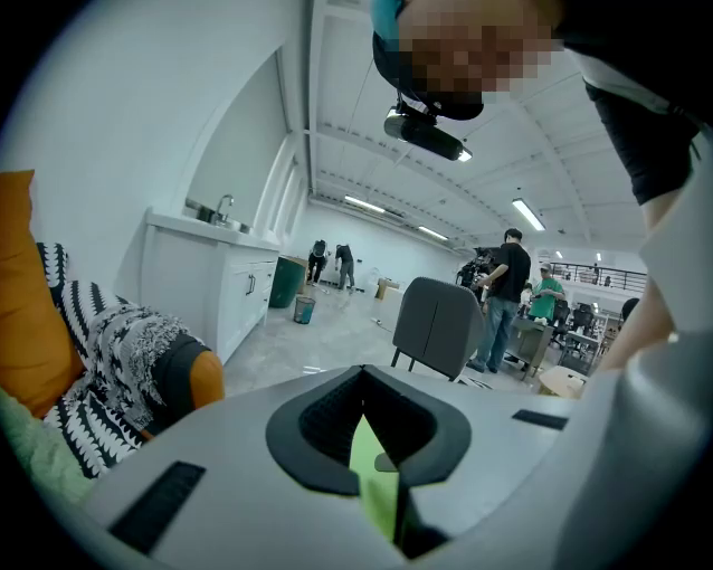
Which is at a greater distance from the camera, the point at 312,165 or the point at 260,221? the point at 312,165
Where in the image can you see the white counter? 217,284
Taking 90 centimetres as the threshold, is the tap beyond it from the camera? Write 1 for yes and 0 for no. 1
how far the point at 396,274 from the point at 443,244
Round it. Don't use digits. one hundred seventy-four centimetres
